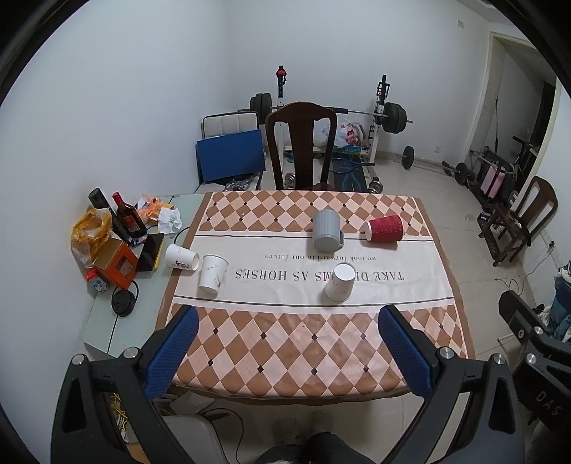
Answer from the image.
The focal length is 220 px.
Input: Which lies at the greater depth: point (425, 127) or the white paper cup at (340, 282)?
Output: point (425, 127)
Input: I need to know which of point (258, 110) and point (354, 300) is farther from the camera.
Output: point (258, 110)
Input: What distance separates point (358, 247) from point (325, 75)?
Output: 181 cm
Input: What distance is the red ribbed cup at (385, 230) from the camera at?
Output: 56 cm
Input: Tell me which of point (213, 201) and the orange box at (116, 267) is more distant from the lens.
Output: point (213, 201)
